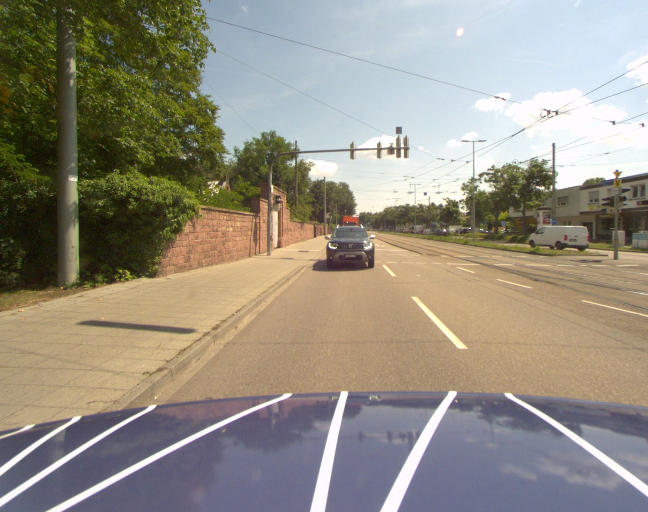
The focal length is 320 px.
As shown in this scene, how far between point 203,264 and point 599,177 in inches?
3511

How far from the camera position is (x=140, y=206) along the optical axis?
728 cm

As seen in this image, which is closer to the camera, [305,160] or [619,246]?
[619,246]

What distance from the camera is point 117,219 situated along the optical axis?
7673mm

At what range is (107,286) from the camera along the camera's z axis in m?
7.73

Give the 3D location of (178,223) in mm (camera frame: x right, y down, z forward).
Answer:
(-3712, -860, 8474)

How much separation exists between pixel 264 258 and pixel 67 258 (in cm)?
958

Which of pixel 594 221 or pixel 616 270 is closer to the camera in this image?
pixel 616 270

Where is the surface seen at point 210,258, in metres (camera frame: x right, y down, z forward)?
(-3.85, 0.07, 11.33)

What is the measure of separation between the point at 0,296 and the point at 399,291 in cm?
858

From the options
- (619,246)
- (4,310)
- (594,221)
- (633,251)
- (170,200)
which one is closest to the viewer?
(4,310)

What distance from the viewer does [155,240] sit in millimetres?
7971

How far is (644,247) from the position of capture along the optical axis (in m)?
22.9

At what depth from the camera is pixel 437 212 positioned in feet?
255

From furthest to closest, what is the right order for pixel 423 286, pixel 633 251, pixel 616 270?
pixel 633 251 → pixel 616 270 → pixel 423 286

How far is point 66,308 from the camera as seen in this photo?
6028mm

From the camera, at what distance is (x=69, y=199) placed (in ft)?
22.7

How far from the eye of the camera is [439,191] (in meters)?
33.5

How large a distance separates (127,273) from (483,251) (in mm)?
21579

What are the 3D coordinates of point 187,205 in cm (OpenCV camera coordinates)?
(-368, -141, 889)

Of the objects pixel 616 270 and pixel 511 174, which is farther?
pixel 511 174

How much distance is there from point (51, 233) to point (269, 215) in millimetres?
11962

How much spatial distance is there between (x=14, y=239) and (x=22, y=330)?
5.00 m
